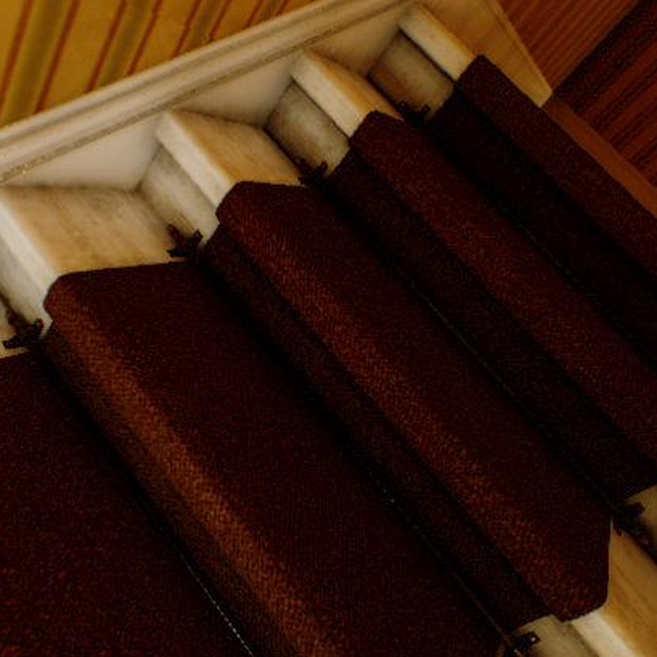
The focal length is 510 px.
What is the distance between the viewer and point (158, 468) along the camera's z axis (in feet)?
3.14

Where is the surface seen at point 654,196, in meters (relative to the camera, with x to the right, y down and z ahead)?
(1.88, -0.75, 3.23)

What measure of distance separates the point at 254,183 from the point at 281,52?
15.0 inches

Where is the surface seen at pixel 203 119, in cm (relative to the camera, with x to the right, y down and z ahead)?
(-31, -50, 126)

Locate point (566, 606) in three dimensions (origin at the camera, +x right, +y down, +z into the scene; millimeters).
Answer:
(432, 511, 936)

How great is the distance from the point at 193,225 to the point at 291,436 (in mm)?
572

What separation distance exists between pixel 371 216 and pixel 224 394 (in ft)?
2.15

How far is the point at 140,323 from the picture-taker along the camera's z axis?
0.97 metres

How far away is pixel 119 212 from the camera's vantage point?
1200 millimetres

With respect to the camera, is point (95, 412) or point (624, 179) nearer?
point (95, 412)

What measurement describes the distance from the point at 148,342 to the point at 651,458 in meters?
1.08

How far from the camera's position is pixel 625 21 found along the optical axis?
3166 mm

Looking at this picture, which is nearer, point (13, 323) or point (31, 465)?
point (31, 465)

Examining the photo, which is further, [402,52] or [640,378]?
[402,52]

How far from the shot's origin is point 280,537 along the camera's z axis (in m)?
0.84

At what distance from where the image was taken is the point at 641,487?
120 centimetres

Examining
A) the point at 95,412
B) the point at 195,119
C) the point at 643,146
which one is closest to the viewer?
the point at 95,412

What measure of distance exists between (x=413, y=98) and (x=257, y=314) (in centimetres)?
89

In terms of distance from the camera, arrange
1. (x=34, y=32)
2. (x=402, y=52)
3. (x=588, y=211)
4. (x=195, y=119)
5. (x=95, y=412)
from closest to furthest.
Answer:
(x=34, y=32) < (x=95, y=412) < (x=195, y=119) < (x=588, y=211) < (x=402, y=52)

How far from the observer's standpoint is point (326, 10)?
131cm

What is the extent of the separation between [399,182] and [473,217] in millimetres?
197

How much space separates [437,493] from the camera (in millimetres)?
1063

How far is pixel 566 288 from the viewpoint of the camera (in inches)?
54.2
